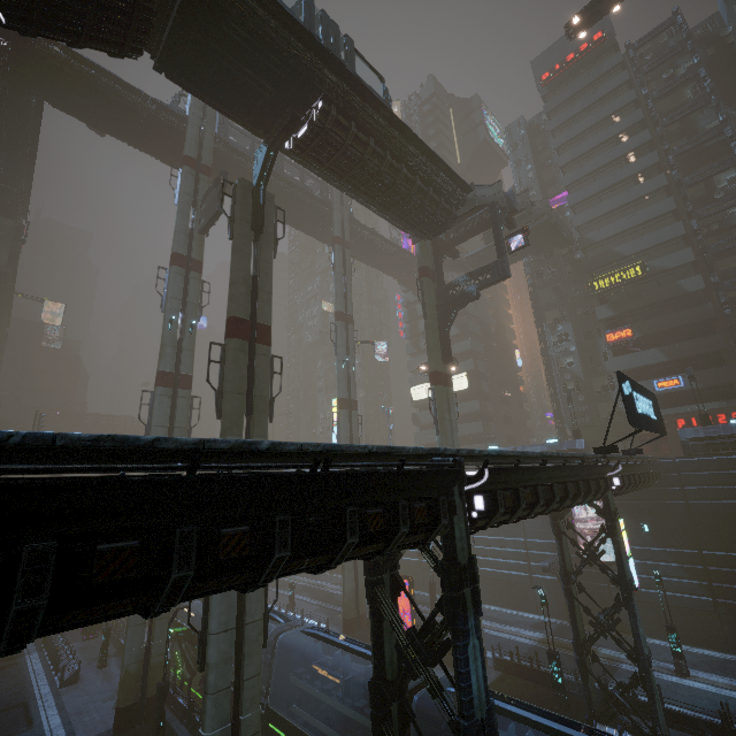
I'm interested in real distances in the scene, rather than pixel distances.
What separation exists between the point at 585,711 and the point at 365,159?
100.0ft

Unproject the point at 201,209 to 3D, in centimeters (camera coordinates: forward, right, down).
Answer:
(2822, -1274, -1213)

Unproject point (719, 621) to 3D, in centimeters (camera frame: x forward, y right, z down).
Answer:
(2377, 2269, 1638)

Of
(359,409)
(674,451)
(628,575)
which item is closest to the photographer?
(628,575)

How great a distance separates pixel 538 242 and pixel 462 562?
4499 centimetres

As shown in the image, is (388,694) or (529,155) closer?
(388,694)

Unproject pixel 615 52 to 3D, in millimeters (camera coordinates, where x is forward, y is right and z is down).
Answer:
(44156, 29736, -37878)

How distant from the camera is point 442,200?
23.7 m

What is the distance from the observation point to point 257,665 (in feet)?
46.3

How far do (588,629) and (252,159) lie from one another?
4944 centimetres

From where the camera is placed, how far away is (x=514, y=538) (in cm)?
3353

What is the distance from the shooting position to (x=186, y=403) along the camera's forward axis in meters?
24.7

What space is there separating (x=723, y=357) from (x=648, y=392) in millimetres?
24833

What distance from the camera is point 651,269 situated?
3762 cm

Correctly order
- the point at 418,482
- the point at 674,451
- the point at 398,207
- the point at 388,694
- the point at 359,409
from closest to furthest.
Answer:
the point at 418,482
the point at 388,694
the point at 398,207
the point at 674,451
the point at 359,409

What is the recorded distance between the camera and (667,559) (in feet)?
84.9

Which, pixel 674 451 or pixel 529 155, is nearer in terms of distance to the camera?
pixel 674 451

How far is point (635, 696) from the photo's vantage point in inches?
655

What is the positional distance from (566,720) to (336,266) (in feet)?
119

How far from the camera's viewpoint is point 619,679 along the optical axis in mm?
21141

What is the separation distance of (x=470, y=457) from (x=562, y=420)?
39.0 m

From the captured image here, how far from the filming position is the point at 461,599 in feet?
27.5

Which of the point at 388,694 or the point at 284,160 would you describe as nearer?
the point at 388,694
